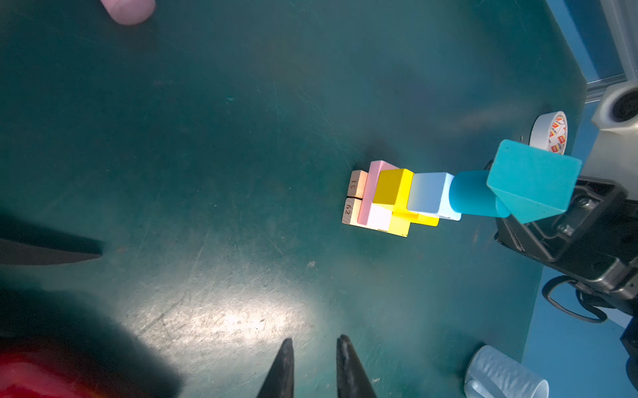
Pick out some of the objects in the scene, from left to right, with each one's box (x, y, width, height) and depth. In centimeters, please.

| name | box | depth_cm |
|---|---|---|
| wooden number block | [342, 198, 20, 27] | 22.2 |
| wooden number block | [347, 170, 21, 29] | 22.0 |
| pink block | [358, 160, 40, 65] | 21.4 |
| yellow block | [373, 169, 41, 44] | 19.2 |
| yellow block | [387, 213, 23, 24] | 22.9 |
| light blue block | [407, 172, 55, 49] | 17.4 |
| white tape roll | [529, 111, 39, 44] | 39.3 |

